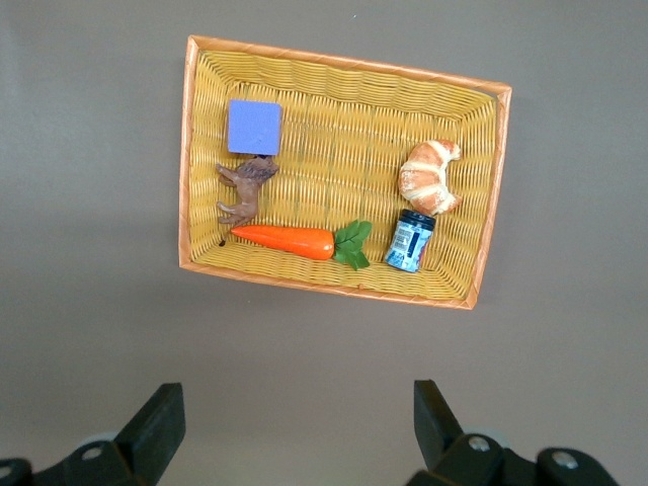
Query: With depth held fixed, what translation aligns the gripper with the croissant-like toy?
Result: Right 135 mm, up 100 mm
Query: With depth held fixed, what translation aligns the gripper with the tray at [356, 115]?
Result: Right 56 mm, up 190 mm
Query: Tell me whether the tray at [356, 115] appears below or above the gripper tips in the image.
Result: Above
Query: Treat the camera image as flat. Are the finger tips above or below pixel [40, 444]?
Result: Above
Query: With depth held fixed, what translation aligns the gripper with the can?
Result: Right 130 mm, up 42 mm
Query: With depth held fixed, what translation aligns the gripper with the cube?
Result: Left 70 mm, up 171 mm
